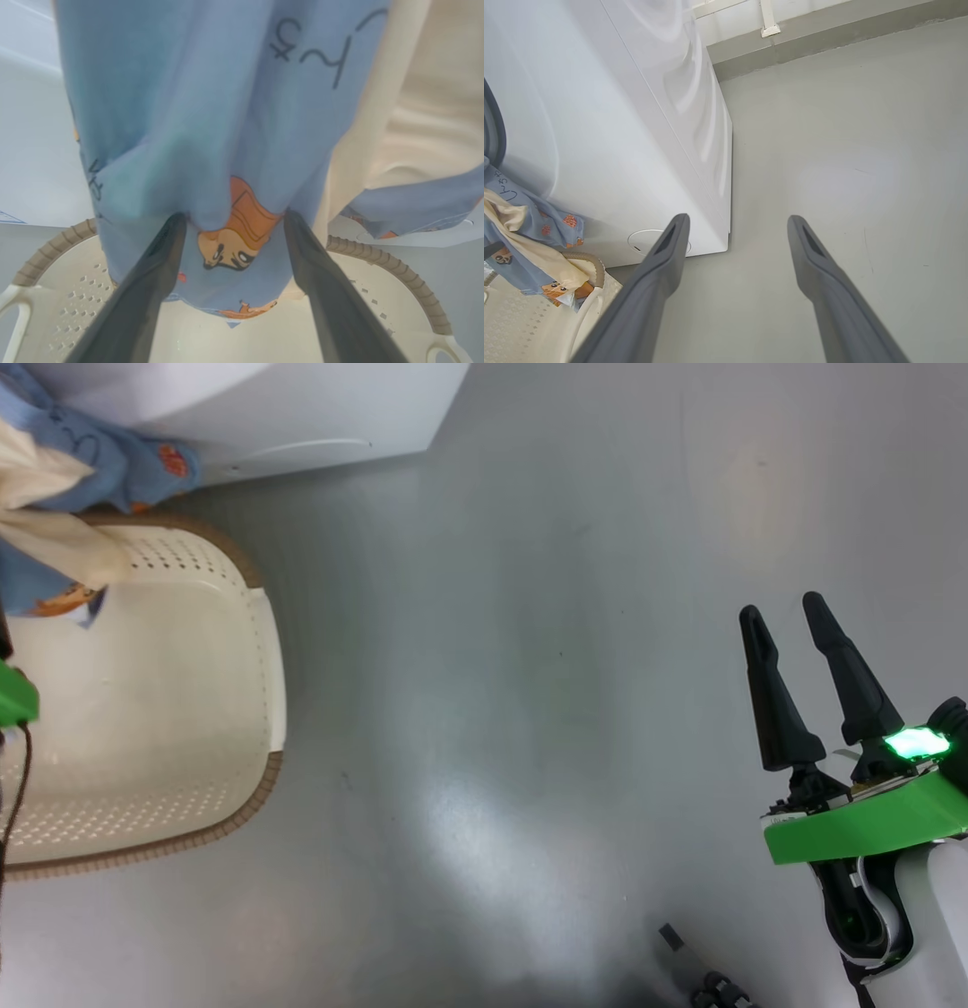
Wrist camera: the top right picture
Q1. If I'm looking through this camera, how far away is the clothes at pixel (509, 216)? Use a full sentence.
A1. The distance from the camera to the clothes at pixel (509, 216) is 29.4 cm.

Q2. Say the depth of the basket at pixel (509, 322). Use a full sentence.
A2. The camera is separated from the basket at pixel (509, 322) by 42.8 cm.

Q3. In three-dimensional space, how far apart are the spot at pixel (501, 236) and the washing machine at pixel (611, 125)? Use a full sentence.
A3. The 3D distance between the spot at pixel (501, 236) and the washing machine at pixel (611, 125) comes to 22.0 cm.

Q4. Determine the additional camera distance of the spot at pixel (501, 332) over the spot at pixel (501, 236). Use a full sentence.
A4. The camera's distance to the spot at pixel (501, 332) is greater than its distance to the spot at pixel (501, 236) by 11.2 cm.

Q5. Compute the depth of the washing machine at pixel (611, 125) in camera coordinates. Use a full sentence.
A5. Along the camera's viewing axis, the washing machine at pixel (611, 125) is 23.6 cm out.

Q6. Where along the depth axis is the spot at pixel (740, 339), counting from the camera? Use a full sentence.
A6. The range from the camera to the spot at pixel (740, 339) is 34.8 cm.

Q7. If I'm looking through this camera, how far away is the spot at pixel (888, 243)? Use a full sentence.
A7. Seen from the camera, the spot at pixel (888, 243) lies at a depth of 36.3 cm.

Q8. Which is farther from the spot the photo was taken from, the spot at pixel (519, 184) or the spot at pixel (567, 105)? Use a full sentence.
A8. Of the spot at pixel (519, 184) and the spot at pixel (567, 105), the camera is farther from the spot at pixel (519, 184).

